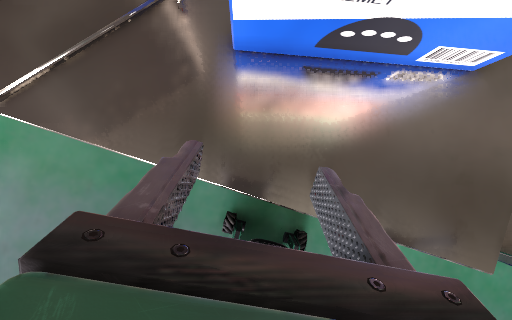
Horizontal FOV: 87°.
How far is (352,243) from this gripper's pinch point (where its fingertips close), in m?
0.085

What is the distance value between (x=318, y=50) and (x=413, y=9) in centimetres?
10.4

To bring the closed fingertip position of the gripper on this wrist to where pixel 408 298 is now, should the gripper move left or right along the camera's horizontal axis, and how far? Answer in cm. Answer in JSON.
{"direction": "right", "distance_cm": 3.6}

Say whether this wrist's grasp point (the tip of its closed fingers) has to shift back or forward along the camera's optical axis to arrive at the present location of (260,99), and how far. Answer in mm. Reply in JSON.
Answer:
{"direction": "forward", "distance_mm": 139}

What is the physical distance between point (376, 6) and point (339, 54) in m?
0.094

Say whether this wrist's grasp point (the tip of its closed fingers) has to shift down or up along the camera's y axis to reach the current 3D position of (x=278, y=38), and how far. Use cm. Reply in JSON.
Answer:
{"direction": "up", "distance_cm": 13.5}

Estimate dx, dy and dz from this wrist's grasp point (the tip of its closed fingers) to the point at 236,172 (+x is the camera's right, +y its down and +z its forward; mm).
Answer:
(-25, 8, 136)

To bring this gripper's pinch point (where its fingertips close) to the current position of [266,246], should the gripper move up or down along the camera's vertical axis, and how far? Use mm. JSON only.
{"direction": "down", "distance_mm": 17}

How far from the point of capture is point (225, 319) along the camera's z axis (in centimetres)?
5.0

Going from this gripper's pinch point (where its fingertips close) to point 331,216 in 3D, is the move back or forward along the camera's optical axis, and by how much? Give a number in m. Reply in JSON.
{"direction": "back", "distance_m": 0.041}

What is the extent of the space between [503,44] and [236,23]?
0.863 ft

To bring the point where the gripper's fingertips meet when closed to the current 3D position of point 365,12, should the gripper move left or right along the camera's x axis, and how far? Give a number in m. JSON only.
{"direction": "right", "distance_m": 0.091}

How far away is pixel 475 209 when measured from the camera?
33.4cm

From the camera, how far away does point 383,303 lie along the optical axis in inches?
2.51

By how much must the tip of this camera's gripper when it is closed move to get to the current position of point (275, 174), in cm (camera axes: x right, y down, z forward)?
(2.2, 1.0, 13.8)

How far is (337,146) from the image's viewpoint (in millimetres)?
328

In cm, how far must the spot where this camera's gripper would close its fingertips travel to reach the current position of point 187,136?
16.1

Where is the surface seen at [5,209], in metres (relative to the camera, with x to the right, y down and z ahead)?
(-1.410, 0.279, 1.523)

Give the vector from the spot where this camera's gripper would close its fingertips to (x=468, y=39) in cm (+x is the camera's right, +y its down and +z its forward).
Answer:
(20.4, -12.3, 7.6)

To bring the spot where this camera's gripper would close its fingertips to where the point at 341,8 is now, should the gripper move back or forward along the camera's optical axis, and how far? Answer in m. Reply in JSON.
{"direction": "forward", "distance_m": 0.040}
